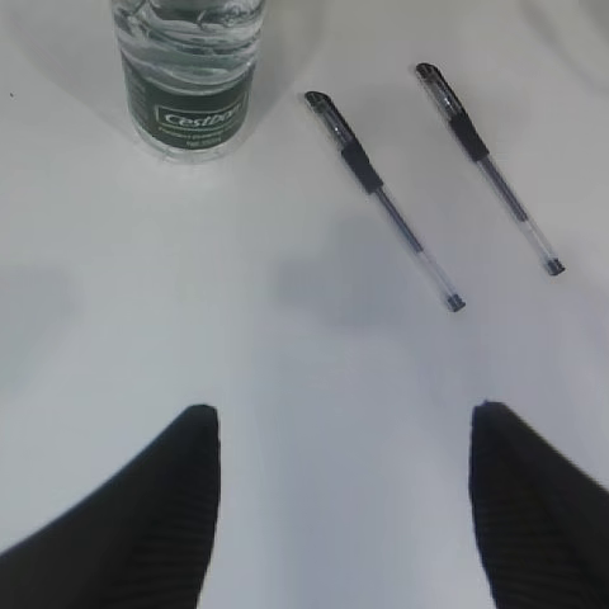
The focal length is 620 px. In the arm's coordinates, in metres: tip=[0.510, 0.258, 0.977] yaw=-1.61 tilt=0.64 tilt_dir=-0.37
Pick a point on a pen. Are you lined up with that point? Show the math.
Pen: pixel (353, 152)
Spot straight below the gripper: (245, 437)
Error right in the image ≈ 0.053 m
Error up in the image ≈ 0.158 m
Image right, in the arm's axes = (cos(yaw), sin(yaw)) = (cos(-1.61), sin(-1.61)) = (-0.039, -0.999)
Image up, in the arm's axes = (-sin(yaw), cos(yaw)) = (0.999, -0.039)
Move = error right × image right + error up × image up = 0.053 × (-0.039, -0.999) + 0.158 × (0.999, -0.039) = (0.156, -0.059) m
Goal = tip + move = (0.510, 0.258) + (0.156, -0.059) = (0.666, 0.199) m
Length of the move = √(0.156² + (-0.059)²) = 0.167 m
Lined up (within 0.02 m)? 0.167 ≥ 0.02, so no
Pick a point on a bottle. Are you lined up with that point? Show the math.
Bottle: pixel (189, 51)
Spot straight below the gripper: (245, 437)
Error right in the image ≈ -0.038 m
Error up in the image ≈ 0.146 m
Image right, in the arm's axes = (cos(yaw), sin(yaw)) = (cos(-1.61), sin(-1.61)) = (-0.039, -0.999)
Image up, in the arm's axes = (-sin(yaw), cos(yaw)) = (0.999, -0.039)
Move = error right × image right + error up × image up = -0.038 × (-0.039, -0.999) + 0.146 × (0.999, -0.039) = (0.147, 0.032) m
Goal = tip + move = (0.510, 0.258) + (0.147, 0.032) = (0.657, 0.290) m
Length of the move = √(0.147² + 0.032²) = 0.150 m
Lined up (within 0.02 m)? 0.150 ≥ 0.02, so no
